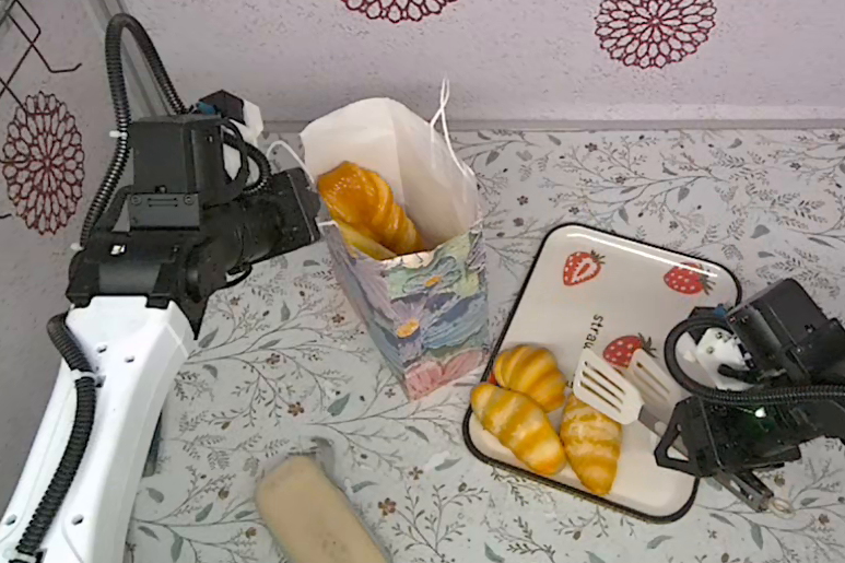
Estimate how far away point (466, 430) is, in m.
0.917
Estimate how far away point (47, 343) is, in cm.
48.0
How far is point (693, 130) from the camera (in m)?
1.249
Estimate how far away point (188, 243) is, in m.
0.537
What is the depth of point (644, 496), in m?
0.875
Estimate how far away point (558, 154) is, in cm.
121.0
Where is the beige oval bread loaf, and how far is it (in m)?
(312, 523), 0.833 m
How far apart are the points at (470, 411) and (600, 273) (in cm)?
26.2
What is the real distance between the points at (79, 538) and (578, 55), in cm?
92.6
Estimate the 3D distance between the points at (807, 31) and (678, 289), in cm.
42.9
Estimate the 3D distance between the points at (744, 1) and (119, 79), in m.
0.836
